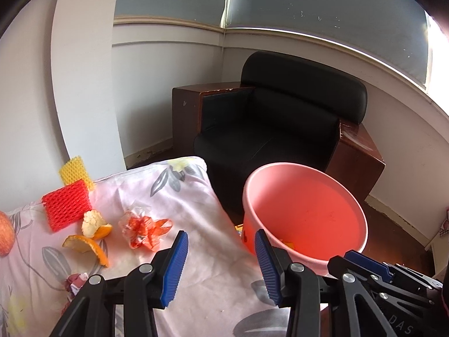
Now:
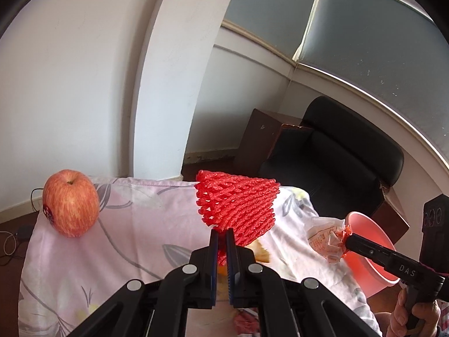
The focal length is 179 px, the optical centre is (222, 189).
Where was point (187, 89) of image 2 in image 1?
[100, 97]
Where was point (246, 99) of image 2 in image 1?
[179, 81]
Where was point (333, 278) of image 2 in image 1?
[211, 267]
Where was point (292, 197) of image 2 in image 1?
[169, 171]
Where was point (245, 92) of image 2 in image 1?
[175, 74]
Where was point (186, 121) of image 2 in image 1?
[111, 125]
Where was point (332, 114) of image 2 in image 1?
[271, 65]
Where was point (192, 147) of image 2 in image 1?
[138, 146]
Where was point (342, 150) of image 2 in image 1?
[290, 99]
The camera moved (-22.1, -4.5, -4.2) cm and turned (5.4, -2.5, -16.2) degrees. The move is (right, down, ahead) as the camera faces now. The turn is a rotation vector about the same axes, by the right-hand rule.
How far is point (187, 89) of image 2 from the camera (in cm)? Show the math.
Same point in image 1: (100, 97)
Lens distortion: too large to triangulate
Depth ~ 65.1 cm
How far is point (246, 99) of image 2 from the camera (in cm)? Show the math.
Same point in image 1: (179, 81)
Lens distortion: too large to triangulate
Depth ~ 120.2 cm
